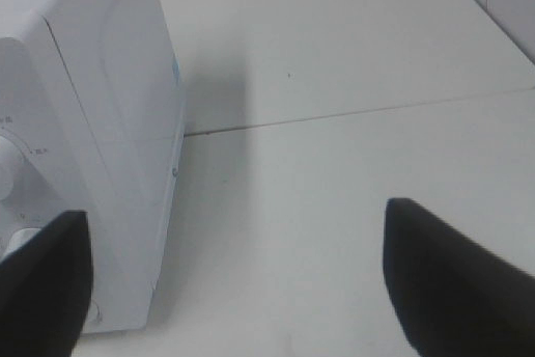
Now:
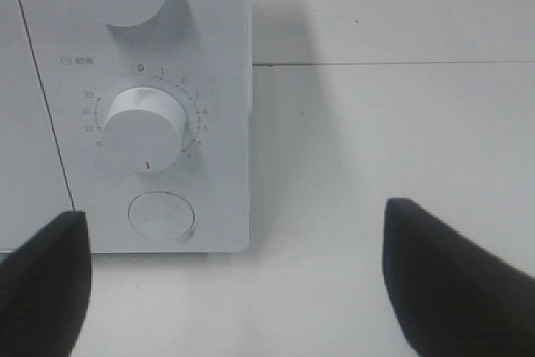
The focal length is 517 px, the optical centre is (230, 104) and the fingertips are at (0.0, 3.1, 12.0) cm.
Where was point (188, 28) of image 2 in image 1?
[46, 188]
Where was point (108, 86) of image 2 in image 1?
[4, 230]
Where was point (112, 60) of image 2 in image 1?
[1, 214]
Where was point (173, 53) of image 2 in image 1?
[42, 204]
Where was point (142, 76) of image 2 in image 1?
[25, 221]
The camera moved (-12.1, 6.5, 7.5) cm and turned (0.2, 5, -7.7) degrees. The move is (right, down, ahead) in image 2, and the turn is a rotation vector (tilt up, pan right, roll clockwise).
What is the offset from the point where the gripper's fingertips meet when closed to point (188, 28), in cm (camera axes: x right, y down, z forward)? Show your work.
In image 1: (46, 188)
Lens distortion: small
With the camera's turn undone = (46, 188) rotated by (-0.2, -5, 7.7) degrees = (-17, 164)
Disparity in x = -17 − 188 = -205 px
Pixels from centre = -17 − 230 = -247 px
Depth = (focal length × move right − pixels from centre × move ahead) ÷ disparity = (517 × (-12.1) − (-247) × 7.5) ÷ (-205) = (-6255.7 − (-1852.5)) ÷ (-205) = -4403.2 ÷ (-205) = 21.5 cm
Right of the camera = (x − centre x) × depth ÷ focal length = (188 − 230) × 21.5 ÷ 517 = -1.7 cm
Down from the camera = (y − centre y) × depth ÷ focal length = (28 − 104) × 21.5 ÷ 517 = -3.2 cm
Offset = (right, down, depth) − fingertips = (-1.7, -3.2, 21.5) − (0.0, 3.1, 12.0) = (-1.7, -6.3, 9.5) cm
Between the fingers? no
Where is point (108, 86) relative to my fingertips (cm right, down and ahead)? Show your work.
In image 1: (4, 230)
Lens distortion: small
With the camera's turn undone = (4, 230) rotated by (-0.2, -5, 7.7) degrees = (-68, 202)
Disparity in x = -68 − 108 = -176 px
Pixels from centre = -68 − 230 = -298 px
Depth = (focal length × move right − pixels from centre × move ahead) ÷ disparity = (517 × (-12.1) − (-298) × 7.5) ÷ (-176) = (-6255.7 − (-2235)) ÷ (-176) = -4020.7 ÷ (-176) = 22.8 cm
Right of the camera = (x − centre x) × depth ÷ focal length = (108 − 230) × 22.8 ÷ 517 = -5.4 cm
Down from the camera = (y − centre y) × depth ÷ focal length = (86 − 104) × 22.8 ÷ 517 = -0.8 cm
Offset = (right, down, depth) − fingertips = (-5.4, -0.8, 22.8) − (0.0, 3.1, 12.0) = (-5.4, -3.9, 10.8) cm
Between the fingers? no
